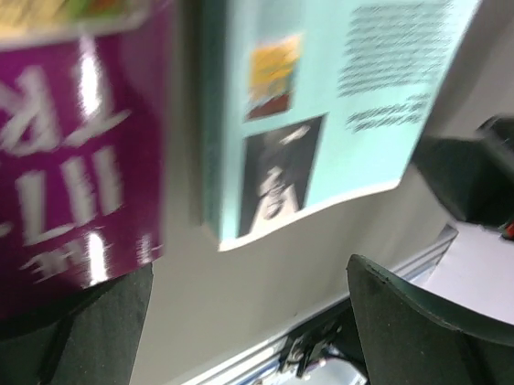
### Is the gap between the fingertips and the purple Treehouse book @ [57, 85] smaller than 5 centimeters? Yes or no?
no

